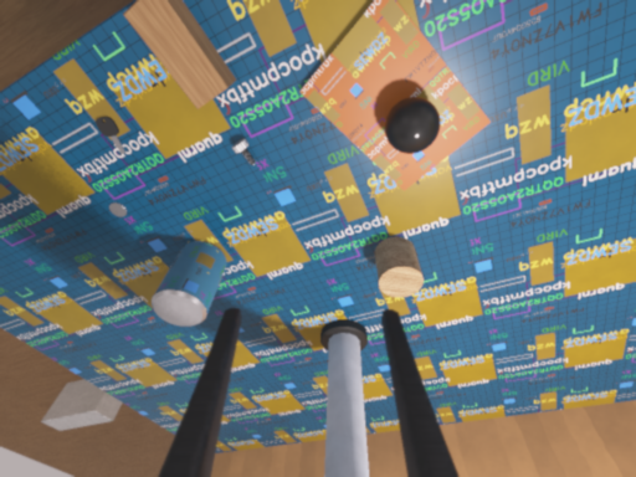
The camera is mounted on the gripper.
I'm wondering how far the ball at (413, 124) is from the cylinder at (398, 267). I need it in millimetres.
Close to 189 millimetres.

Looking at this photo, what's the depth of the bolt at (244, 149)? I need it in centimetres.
About 39.5 centimetres from the camera.

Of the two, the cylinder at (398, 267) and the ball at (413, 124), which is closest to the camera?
Going with the ball.

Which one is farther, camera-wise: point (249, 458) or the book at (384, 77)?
My answer is point (249, 458).

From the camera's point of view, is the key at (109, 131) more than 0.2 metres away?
Yes

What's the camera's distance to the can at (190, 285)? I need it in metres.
Estimated at 0.432 metres.

